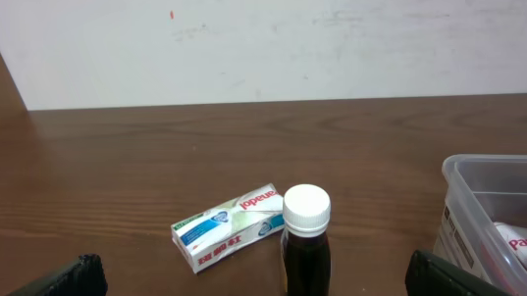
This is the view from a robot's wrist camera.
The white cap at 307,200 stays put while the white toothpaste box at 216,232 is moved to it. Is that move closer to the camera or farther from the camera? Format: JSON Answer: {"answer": "closer"}
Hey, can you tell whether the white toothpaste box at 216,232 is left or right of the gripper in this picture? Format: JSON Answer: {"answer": "left"}
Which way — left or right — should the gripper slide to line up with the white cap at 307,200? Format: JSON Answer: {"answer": "right"}
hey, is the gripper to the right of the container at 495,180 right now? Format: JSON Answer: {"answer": false}
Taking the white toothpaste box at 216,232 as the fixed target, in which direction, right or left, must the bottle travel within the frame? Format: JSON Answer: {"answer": "left"}
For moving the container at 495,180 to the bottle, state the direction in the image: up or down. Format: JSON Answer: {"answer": "down"}
